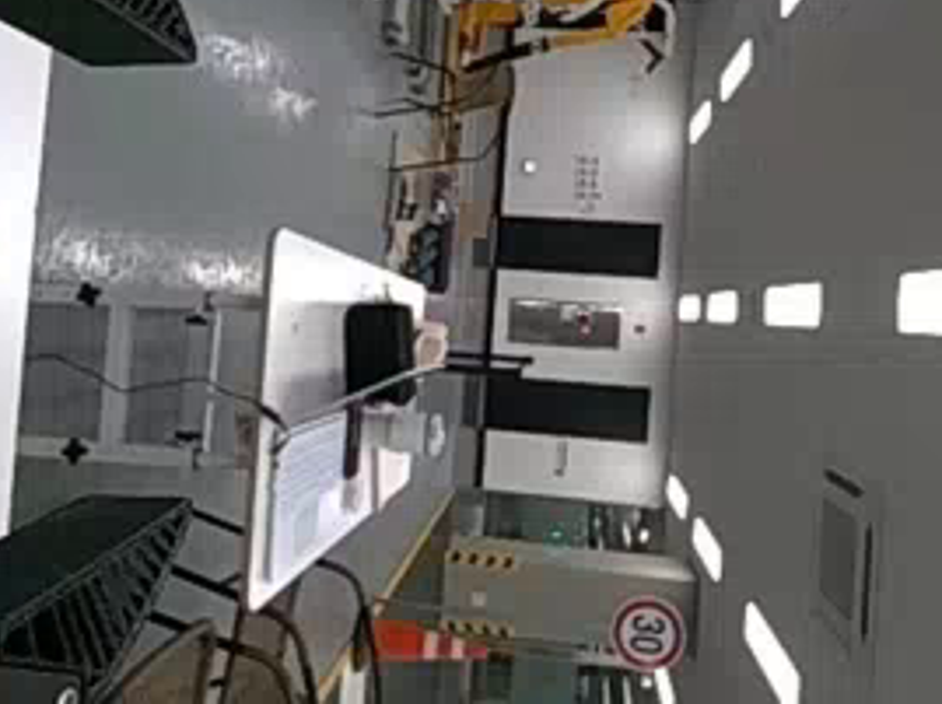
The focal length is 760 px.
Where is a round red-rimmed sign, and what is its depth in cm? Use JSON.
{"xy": [649, 621], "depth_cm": 462.3}
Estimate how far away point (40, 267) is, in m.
1.730
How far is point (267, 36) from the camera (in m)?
2.815
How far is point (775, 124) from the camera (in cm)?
601.4
